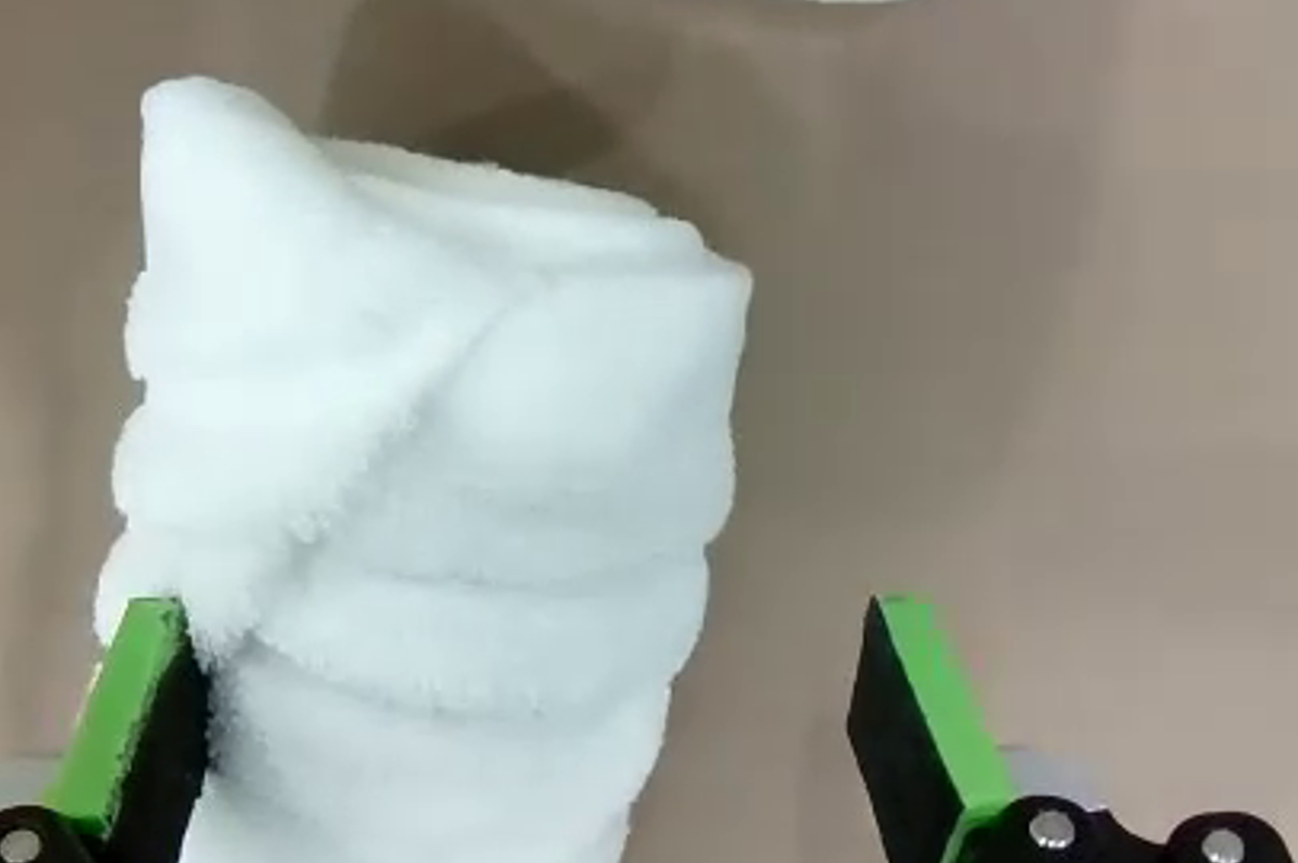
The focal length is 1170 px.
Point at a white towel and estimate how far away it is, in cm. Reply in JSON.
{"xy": [436, 513], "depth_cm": 11.9}
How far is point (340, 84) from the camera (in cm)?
18.6
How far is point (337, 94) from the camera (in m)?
0.19
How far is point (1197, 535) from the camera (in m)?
0.19
